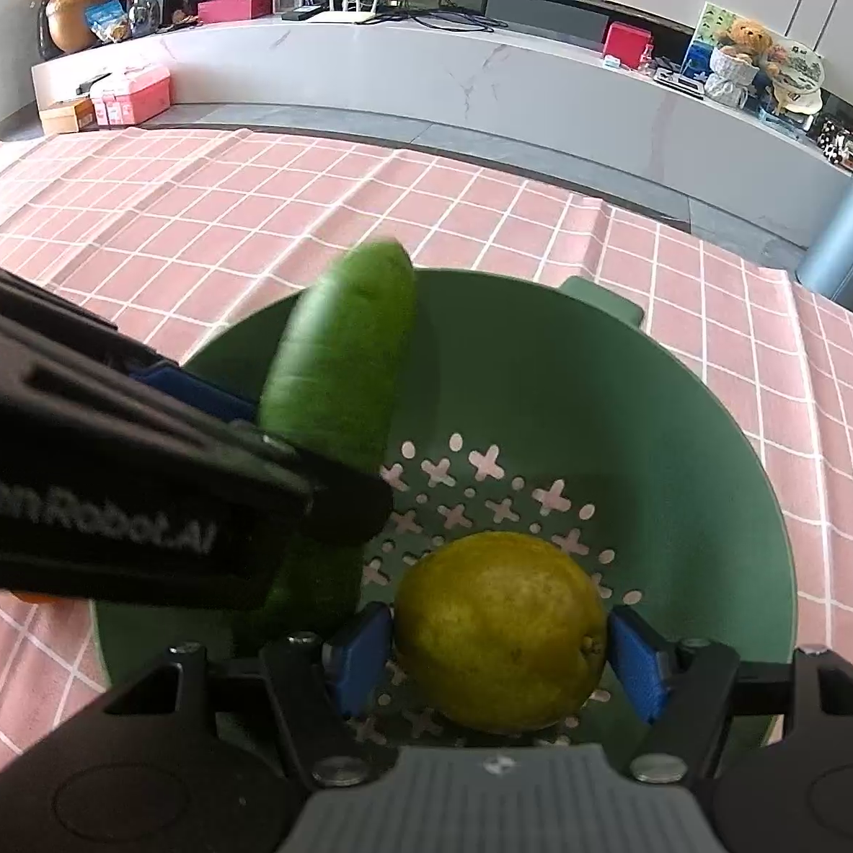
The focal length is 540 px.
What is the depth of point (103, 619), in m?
0.100
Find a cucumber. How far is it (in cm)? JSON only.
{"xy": [331, 385], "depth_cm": 11.6}
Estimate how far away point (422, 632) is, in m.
0.123
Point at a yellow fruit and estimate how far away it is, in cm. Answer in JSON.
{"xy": [500, 623], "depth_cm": 11.8}
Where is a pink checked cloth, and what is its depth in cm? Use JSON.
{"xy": [171, 232], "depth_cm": 29.0}
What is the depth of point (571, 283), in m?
0.183
